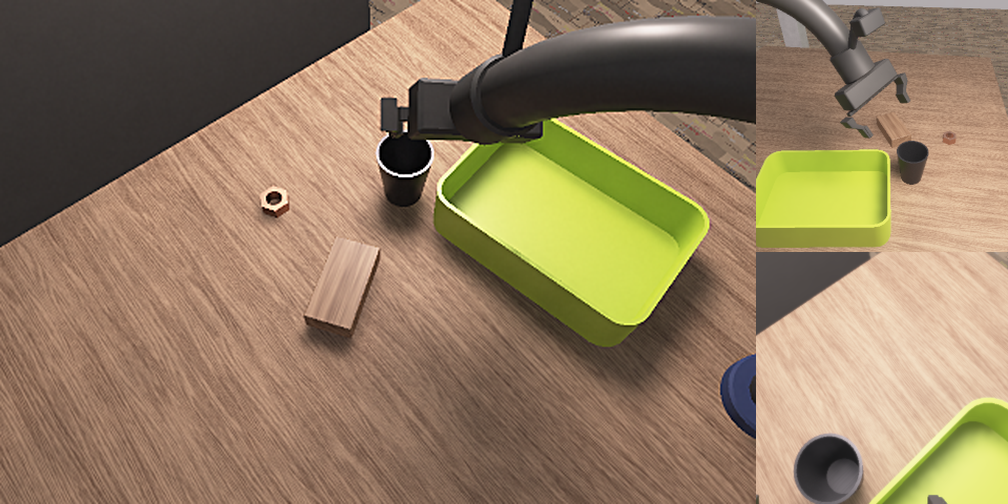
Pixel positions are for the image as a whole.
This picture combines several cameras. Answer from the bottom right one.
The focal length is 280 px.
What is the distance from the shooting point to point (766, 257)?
63.3cm

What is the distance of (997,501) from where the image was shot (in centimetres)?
30.2

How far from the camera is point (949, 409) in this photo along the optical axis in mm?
352

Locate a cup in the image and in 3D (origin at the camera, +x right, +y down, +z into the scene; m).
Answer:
(828, 469), at (-0.065, 0.112, 0.326)

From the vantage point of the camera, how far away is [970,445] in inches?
12.96

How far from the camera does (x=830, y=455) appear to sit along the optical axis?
0.310 meters

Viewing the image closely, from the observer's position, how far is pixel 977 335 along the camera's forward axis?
392 mm

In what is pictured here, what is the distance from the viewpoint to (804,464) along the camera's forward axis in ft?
0.888
